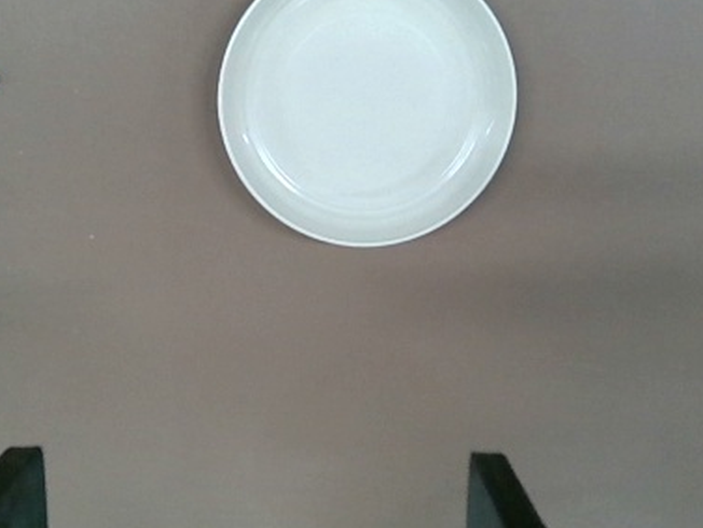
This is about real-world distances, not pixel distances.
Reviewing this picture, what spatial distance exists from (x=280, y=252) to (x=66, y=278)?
6.36 inches

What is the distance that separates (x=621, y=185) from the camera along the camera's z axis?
0.528 metres

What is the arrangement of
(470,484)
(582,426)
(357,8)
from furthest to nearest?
1. (582,426)
2. (357,8)
3. (470,484)

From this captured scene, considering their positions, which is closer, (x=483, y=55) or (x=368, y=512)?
(x=483, y=55)

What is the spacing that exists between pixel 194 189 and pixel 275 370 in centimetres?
15.4

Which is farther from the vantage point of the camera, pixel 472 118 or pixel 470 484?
pixel 472 118

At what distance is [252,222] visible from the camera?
20.58 inches

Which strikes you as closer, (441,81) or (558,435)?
(441,81)

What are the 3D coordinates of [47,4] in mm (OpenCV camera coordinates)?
(-205, -174, 462)

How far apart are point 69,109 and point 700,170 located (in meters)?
0.451

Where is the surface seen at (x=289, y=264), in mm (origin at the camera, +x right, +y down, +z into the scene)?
(-46, -1, 535)

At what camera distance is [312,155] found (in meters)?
0.502

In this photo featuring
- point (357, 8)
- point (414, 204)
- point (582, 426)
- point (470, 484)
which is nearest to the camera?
point (470, 484)

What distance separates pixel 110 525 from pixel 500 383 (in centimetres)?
34.0

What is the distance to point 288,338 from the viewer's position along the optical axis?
0.555m

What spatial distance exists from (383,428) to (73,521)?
0.269 m

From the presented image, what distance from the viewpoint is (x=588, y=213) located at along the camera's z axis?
53.3cm

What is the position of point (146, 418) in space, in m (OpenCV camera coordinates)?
(-0.163, 0.122, 0.572)

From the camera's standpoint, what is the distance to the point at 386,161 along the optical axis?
50.7 centimetres

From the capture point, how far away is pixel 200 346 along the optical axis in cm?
55.4

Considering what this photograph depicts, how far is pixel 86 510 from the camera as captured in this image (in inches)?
23.58

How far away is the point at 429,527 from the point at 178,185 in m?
0.349

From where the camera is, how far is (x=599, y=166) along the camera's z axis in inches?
20.55
